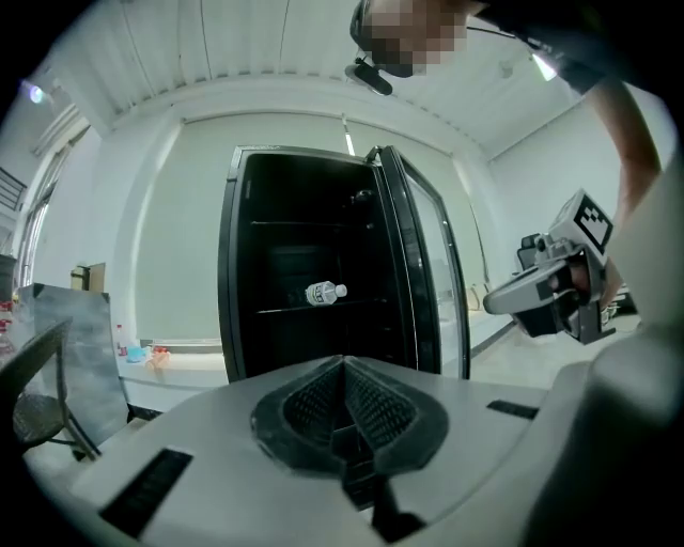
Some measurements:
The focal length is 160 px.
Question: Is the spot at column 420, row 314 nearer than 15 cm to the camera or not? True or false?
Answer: False.

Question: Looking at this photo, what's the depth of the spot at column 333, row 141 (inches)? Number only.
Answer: 53.1

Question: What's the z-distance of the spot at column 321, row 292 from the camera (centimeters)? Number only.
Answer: 44.0

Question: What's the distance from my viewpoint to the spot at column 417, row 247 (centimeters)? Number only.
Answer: 31.2

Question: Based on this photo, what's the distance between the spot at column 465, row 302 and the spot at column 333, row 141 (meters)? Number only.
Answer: 1.746

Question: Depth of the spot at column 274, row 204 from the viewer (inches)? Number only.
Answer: 15.9

